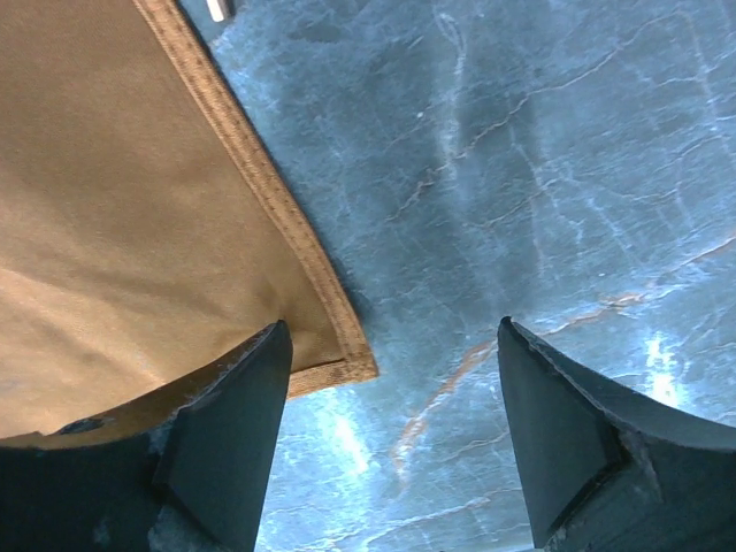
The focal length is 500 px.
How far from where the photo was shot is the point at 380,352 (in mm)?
161

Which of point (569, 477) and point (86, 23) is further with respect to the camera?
point (86, 23)

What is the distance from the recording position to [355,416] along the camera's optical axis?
0.18 meters

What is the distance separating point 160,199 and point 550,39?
106 millimetres

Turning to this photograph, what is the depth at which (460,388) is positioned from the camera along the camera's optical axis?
17.0 cm

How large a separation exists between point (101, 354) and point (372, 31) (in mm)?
126

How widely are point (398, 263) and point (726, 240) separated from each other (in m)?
0.10

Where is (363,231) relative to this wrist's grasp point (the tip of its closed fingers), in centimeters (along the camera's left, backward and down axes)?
(0.9, 1.0, -3.0)

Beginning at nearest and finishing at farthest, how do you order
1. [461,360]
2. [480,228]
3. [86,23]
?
1. [86,23]
2. [480,228]
3. [461,360]

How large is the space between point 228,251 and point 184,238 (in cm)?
1.2

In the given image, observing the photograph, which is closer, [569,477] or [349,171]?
[569,477]

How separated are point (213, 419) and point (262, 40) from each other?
0.08 metres

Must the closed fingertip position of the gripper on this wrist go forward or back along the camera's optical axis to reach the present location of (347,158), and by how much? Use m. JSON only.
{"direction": "back", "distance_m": 0.021}

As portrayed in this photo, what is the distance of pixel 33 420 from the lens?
176 millimetres

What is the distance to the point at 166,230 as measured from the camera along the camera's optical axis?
0.14m

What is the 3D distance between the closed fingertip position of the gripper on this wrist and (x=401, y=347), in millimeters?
13

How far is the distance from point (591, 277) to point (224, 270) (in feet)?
0.36

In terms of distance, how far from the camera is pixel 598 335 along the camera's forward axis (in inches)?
6.22

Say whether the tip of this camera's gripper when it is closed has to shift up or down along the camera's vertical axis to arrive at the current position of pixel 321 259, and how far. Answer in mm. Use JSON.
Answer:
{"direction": "up", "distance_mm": 22}

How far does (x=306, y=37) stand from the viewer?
0.11 metres

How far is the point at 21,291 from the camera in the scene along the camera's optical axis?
5.87 inches

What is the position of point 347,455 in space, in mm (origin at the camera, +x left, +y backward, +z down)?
(7, -187, 68)

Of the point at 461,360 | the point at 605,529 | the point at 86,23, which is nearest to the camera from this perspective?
the point at 605,529

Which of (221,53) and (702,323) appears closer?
(221,53)

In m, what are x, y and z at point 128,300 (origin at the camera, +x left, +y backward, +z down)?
(0.071, -0.151, 0.007)

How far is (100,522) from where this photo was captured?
6.0cm

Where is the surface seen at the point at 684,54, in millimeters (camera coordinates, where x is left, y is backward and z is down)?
(-77, -115, -54)
